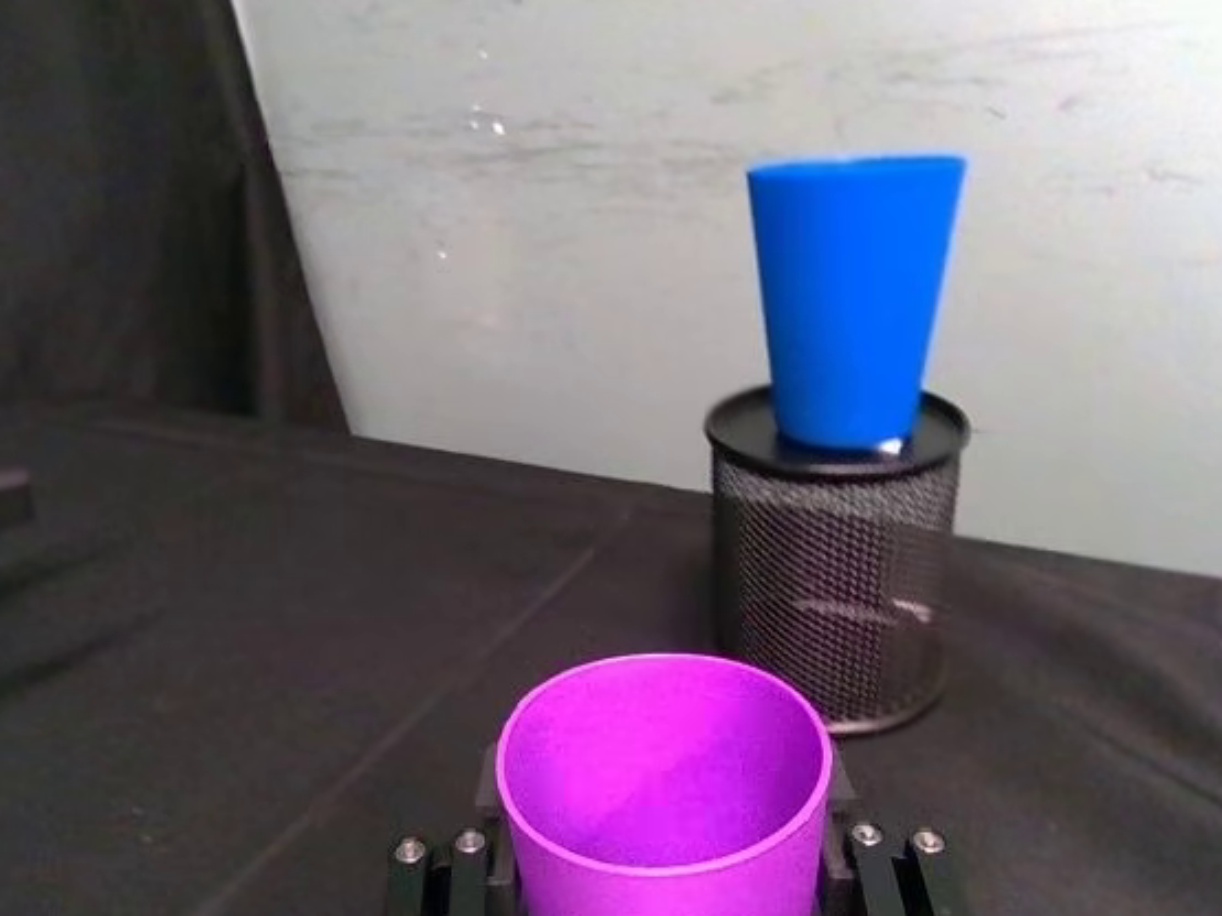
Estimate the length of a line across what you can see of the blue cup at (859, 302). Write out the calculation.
Physical size ≈ 5.0 cm
Edge pixels: (762, 302), (936, 302)
Apparent size = 936 - 762 = 174 px
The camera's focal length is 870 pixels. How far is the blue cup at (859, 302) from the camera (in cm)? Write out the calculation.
Distance from the camera = focal length * physical size / apparent size = 870 * 5.0 / 174 = 25.0 cm
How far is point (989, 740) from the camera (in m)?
0.28
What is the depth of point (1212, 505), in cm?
58.5
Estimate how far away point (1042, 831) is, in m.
0.24
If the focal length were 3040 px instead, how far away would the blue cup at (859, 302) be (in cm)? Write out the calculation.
Distance from the camera = focal length * physical size / apparent size = 3040 * 5.0 / 174 = 87.4 cm
